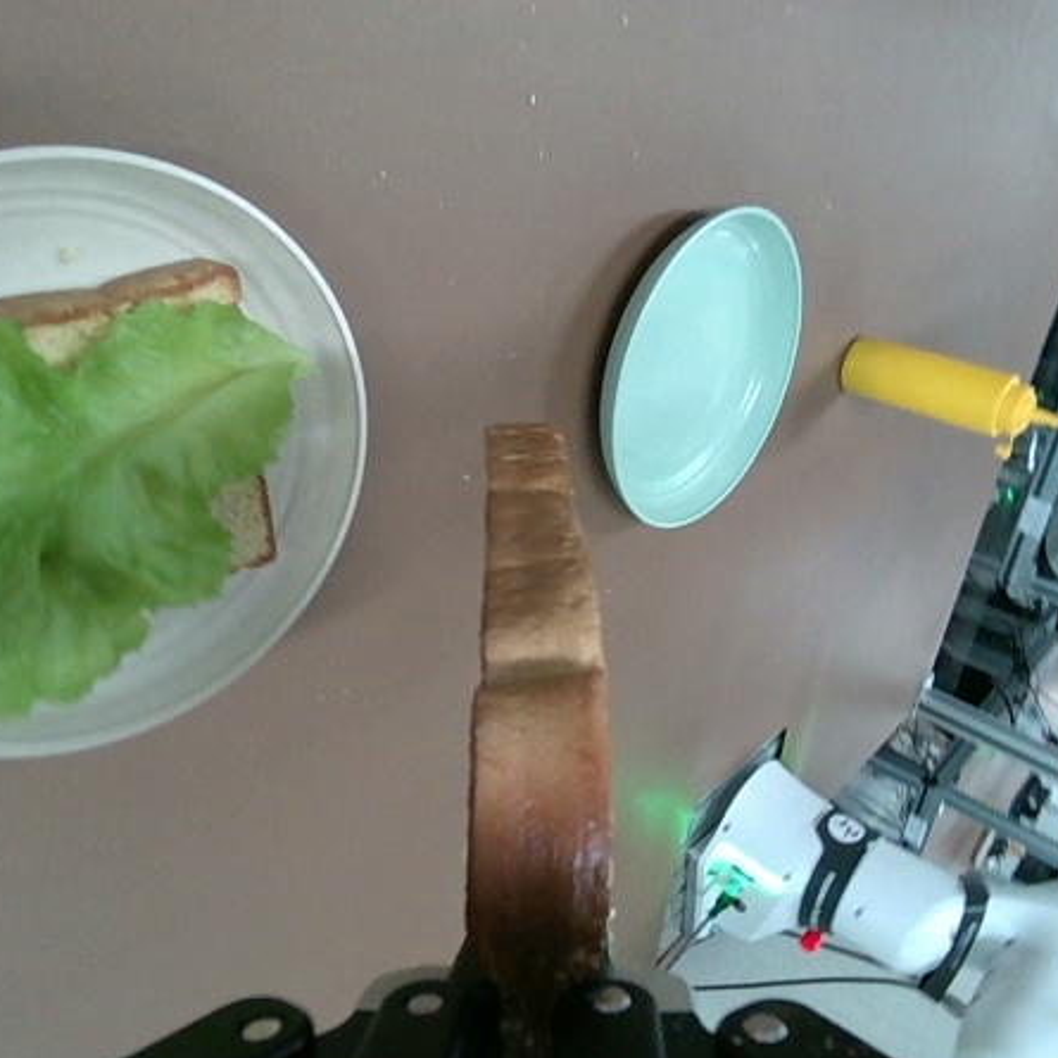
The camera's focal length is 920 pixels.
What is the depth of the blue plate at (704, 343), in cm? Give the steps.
Actual size ≈ 19.5 cm
Edges: (648, 521), (752, 207)
Apparent size = √((752 - 648)² + (521 - 207)²) = 331 px
Distance from the camera = focal length × actual size / apparent size = 920 × 19.5 / 331 = 54.2 cm
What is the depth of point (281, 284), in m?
0.335
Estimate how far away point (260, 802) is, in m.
0.443
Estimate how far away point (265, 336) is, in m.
0.324
